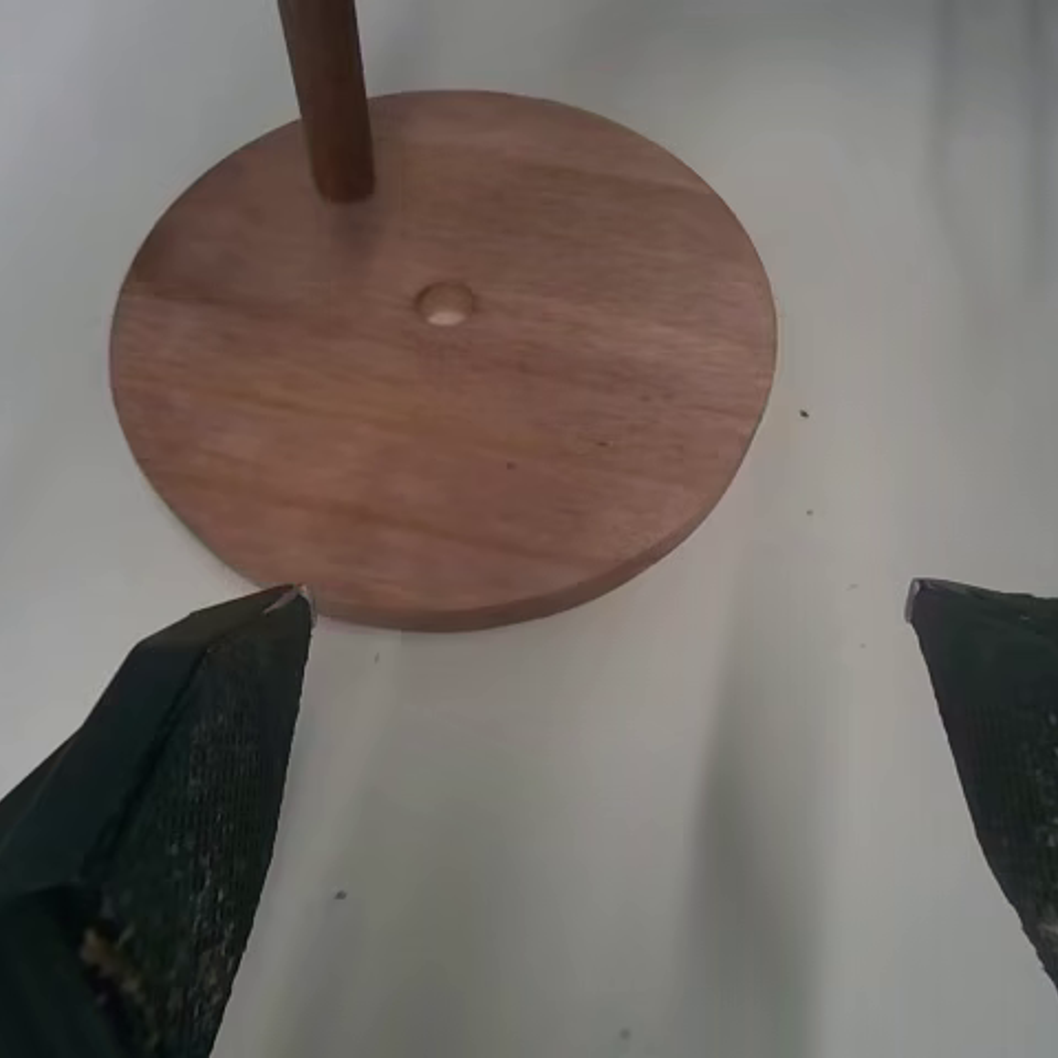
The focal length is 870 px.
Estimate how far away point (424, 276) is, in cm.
18.6
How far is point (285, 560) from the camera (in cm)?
15.7
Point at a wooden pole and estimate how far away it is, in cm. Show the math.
Position in the image: (349, 175)
Opposite edges: (301, 103), (364, 92)
Size in the image = sqrt((364 - 301)**2 + (103 - 92)**2) = 64 px
True size ~ 1.3 cm
Depth = focal length * true size / size in the image = 870 * 1.3 / 64 = 17.7 cm
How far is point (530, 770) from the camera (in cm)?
15.2
